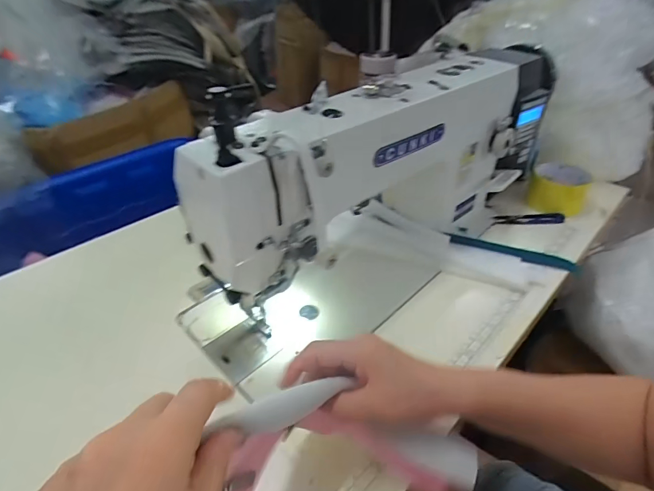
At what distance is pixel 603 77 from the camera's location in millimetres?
621

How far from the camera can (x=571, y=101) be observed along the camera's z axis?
24.22 inches

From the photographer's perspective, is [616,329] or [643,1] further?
[643,1]

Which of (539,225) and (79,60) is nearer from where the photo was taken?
(539,225)

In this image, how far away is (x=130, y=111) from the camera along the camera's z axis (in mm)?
1094

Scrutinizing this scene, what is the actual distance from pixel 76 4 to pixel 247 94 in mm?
656

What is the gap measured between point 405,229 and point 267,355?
0.264 metres

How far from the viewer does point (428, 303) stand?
1.540ft

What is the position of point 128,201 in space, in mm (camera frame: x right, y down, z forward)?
(-550, -122, 1070)

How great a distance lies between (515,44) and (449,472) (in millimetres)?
628

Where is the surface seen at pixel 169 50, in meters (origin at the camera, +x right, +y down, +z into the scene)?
(-0.527, -0.656, 1.294)

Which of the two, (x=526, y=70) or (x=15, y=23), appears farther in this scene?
(x=15, y=23)

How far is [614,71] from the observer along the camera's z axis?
62.0 cm

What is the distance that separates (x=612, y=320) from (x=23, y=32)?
1669 mm

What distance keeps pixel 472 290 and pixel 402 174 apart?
17.8 cm

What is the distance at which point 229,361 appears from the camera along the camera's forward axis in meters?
0.401

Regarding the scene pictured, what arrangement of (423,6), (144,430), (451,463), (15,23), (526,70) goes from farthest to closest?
(15,23)
(423,6)
(526,70)
(451,463)
(144,430)

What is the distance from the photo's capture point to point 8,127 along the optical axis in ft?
3.059

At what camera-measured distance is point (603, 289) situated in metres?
0.585

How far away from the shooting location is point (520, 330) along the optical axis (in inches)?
16.59

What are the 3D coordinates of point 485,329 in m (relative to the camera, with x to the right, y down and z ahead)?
(0.177, 0.094, 0.425)

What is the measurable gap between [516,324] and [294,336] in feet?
0.825

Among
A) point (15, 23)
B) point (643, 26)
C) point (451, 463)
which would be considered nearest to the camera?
point (451, 463)
